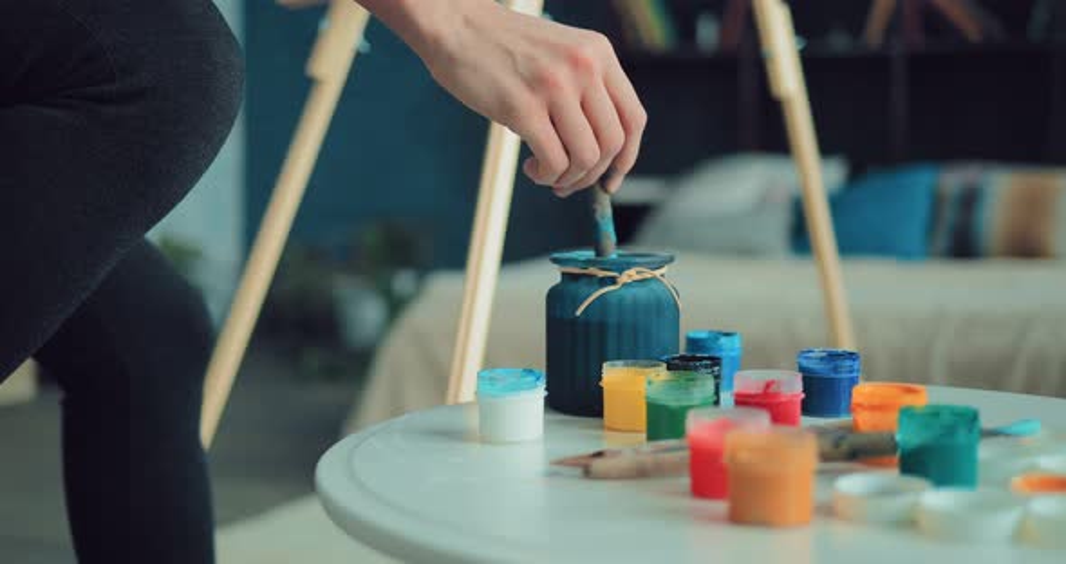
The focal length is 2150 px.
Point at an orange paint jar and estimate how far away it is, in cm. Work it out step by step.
Position in the image: (772, 476)
Edges: (772, 427), (772, 525)
Span in pixels = 525 - 427 = 98 px
Physical span ~ 3.9 cm
Depth = focal length * physical span / span in pixels = 2150 * 3.9 / 98 = 85.6 cm
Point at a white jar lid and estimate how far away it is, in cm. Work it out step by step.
Position in the image: (969, 514)
Edges: (918, 512), (1021, 516)
Span in pixels = sqrt((1021 - 918)**2 + (516 - 512)**2) = 103 px
Physical span ~ 4.1 cm
Depth = focal length * physical span / span in pixels = 2150 * 4.1 / 103 = 85.6 cm
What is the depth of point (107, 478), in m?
1.09
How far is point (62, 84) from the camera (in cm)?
89.0
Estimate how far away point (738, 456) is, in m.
0.87
